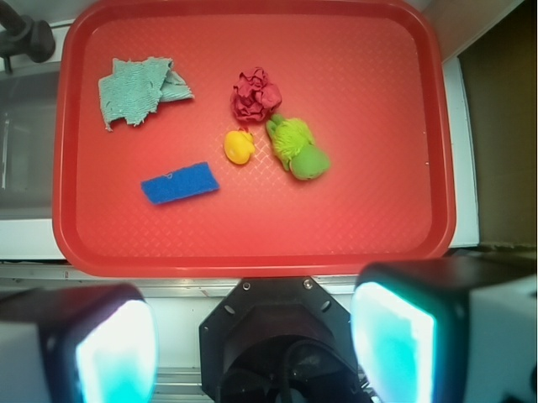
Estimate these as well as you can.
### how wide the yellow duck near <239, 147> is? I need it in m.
0.030 m wide.

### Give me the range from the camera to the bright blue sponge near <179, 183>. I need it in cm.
Estimated at 26.8 cm.

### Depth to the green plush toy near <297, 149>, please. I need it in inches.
Looks like 10.2 in.

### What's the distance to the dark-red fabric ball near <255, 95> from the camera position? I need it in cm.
That's 26.3 cm.

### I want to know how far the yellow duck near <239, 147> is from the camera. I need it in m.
I'd estimate 0.267 m.

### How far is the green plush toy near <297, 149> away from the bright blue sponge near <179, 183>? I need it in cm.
They're about 11.7 cm apart.

